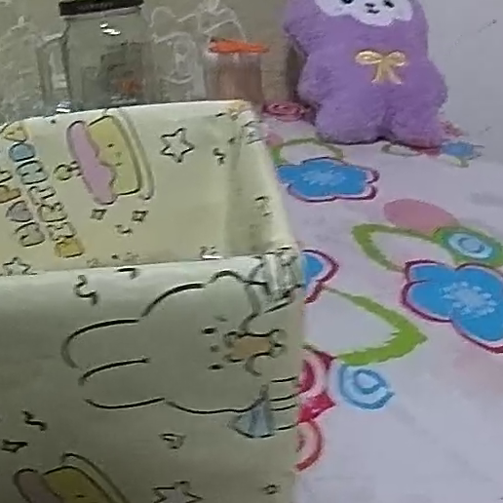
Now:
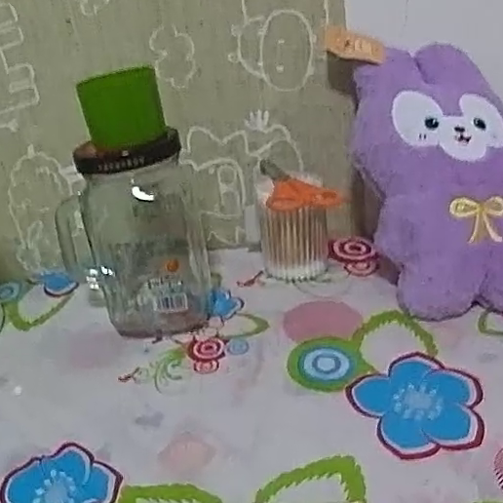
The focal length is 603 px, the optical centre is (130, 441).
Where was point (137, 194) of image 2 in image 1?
[106, 29]
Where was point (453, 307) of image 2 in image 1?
[360, 133]
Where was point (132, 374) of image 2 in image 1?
hidden
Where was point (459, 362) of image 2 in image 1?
[361, 162]
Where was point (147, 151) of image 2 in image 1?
out of view
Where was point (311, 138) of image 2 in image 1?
[253, 21]
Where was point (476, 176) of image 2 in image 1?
[380, 37]
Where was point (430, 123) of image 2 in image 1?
out of view
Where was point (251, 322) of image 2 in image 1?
hidden
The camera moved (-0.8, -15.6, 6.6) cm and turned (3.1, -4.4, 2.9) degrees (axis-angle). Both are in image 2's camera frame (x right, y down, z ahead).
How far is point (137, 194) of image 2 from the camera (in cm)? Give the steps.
In image 1: (106, 29)
Lens distortion: too large to triangulate
Depth ≈ 35.9 cm
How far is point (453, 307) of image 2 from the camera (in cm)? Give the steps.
In image 1: (360, 133)
Lens distortion: too large to triangulate
Depth ≈ 36.9 cm
